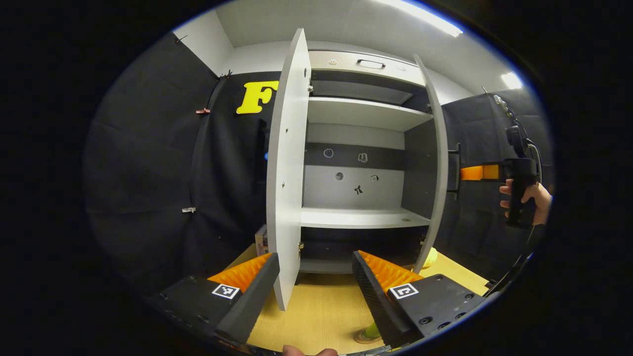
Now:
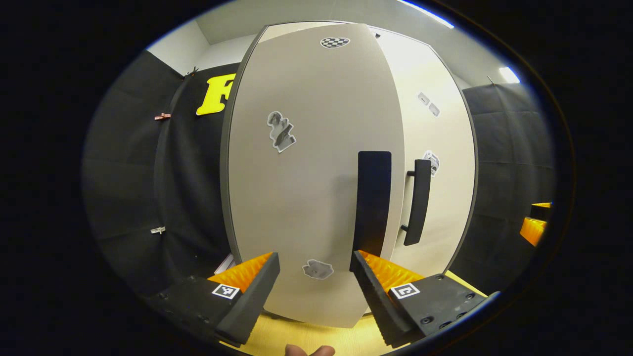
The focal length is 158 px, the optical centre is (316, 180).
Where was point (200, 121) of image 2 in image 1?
[240, 119]
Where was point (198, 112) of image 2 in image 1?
[237, 111]
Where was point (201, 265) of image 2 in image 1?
[224, 245]
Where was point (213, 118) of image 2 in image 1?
[252, 118]
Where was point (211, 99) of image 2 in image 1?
[250, 101]
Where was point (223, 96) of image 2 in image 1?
[261, 100]
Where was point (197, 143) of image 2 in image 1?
[237, 137]
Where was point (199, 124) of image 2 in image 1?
[238, 122]
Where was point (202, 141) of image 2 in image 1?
[241, 137]
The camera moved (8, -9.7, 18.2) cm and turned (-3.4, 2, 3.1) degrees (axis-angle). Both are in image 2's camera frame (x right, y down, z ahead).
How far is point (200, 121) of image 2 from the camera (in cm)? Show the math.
Match in image 1: (240, 119)
Lens distortion: too large to triangulate
Depth by eye ≈ 61.1 cm
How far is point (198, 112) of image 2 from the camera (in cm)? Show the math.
Match in image 1: (237, 111)
Lens distortion: too large to triangulate
Depth by eye ≈ 60.2 cm
